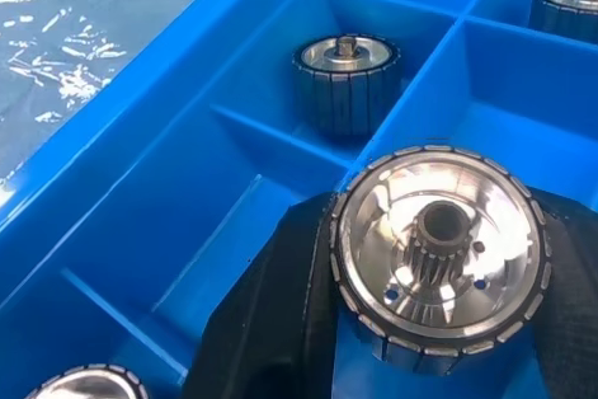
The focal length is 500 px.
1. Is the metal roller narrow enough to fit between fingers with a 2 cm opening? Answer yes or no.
no
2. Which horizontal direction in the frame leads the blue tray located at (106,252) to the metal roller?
right
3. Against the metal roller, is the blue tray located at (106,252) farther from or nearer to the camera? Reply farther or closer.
farther
